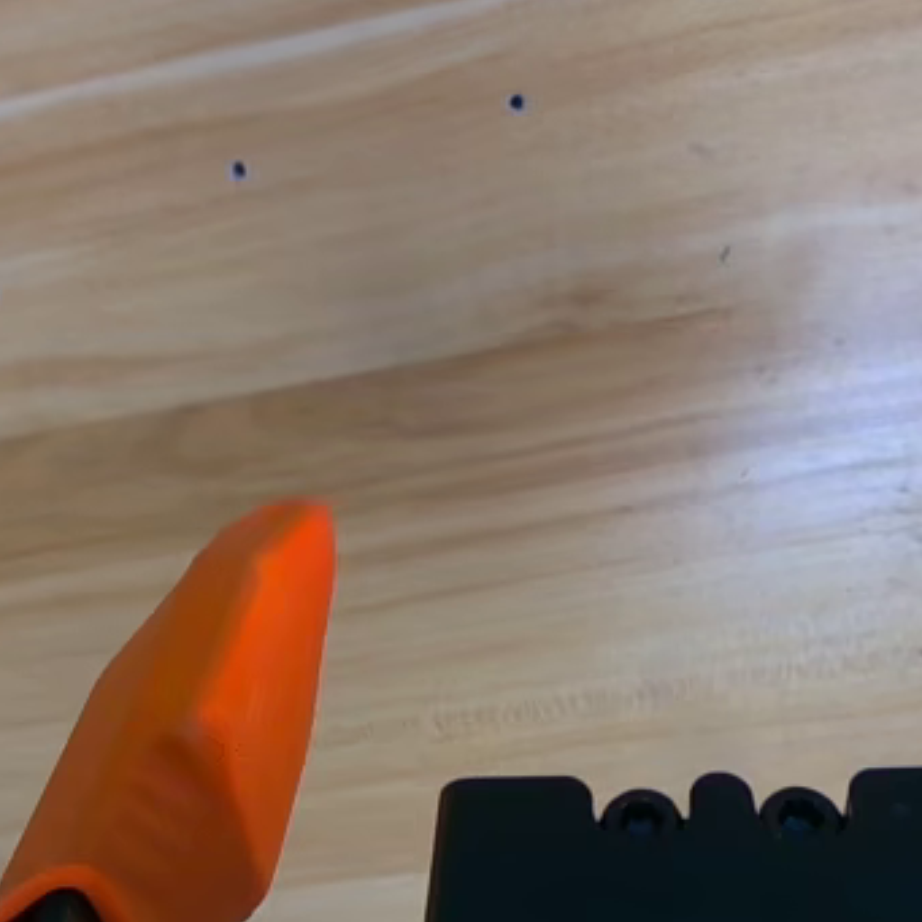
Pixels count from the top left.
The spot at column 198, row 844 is 7 in above the work surface.
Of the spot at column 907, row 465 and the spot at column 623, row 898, the spot at column 907, row 465 is lower.
